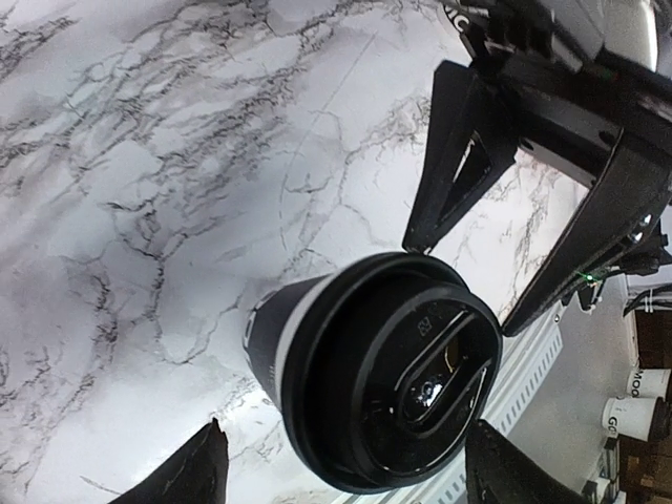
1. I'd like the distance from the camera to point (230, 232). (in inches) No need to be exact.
8 inches
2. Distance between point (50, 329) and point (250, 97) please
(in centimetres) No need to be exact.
19 centimetres
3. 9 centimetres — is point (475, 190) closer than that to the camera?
no
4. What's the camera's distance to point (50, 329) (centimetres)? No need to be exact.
15 centimetres
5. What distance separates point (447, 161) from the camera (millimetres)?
126 millimetres
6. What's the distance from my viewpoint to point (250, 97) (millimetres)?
211 millimetres
